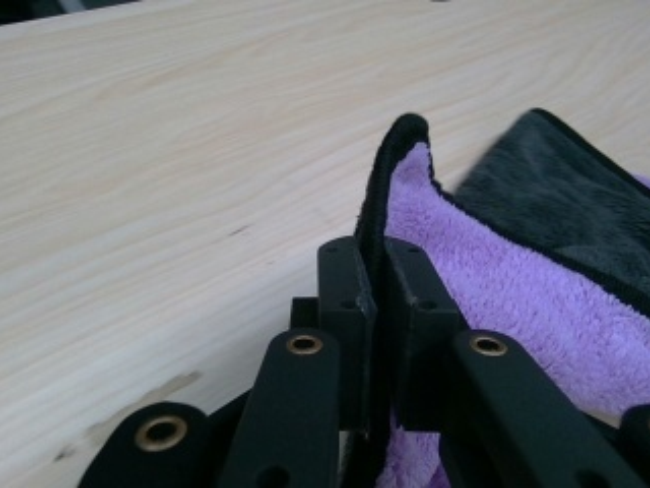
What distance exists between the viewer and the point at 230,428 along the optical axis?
0.064 m

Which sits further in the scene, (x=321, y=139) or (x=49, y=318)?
(x=321, y=139)

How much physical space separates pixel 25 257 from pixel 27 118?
108 mm

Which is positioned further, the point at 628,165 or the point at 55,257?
the point at 628,165

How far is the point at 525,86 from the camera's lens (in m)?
0.356

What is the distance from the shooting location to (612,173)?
0.280 metres

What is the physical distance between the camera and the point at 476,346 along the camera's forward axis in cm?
7.2

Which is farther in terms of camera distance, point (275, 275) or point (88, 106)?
point (88, 106)

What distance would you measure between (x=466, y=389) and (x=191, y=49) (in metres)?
0.341

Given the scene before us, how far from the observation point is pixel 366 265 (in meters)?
0.118

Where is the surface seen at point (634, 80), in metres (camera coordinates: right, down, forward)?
(0.275, -0.145, 0.386)

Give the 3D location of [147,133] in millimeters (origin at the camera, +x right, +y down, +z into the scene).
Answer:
(-110, -69, 273)

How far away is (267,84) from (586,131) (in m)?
0.240

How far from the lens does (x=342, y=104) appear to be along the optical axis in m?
0.313

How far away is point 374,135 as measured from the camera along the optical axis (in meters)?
0.296

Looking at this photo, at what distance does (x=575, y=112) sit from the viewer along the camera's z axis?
1.121 ft

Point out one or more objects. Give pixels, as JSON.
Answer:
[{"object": "cloth", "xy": [549, 306]}]

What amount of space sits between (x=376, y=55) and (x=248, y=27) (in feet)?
0.356
